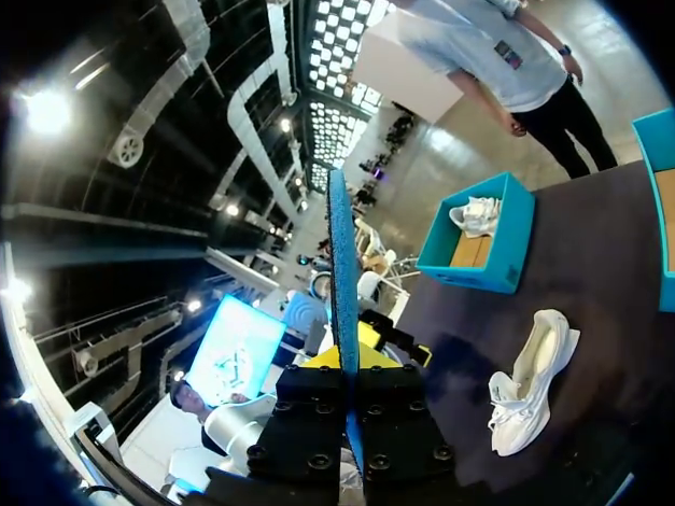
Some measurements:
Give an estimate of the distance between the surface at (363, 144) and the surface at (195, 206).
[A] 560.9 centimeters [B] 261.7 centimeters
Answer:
[A] 560.9 centimeters
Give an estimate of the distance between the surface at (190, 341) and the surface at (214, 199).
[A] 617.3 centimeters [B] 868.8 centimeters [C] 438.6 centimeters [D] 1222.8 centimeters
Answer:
[C] 438.6 centimeters
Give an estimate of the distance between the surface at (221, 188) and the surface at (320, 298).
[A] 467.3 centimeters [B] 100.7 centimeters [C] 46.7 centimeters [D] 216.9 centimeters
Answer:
[A] 467.3 centimeters
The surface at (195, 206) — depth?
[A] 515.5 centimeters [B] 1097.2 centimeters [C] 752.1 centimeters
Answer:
[A] 515.5 centimeters
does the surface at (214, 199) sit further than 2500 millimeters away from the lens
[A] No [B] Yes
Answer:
[B] Yes
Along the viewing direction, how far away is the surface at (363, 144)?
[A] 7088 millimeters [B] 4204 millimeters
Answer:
[A] 7088 millimeters
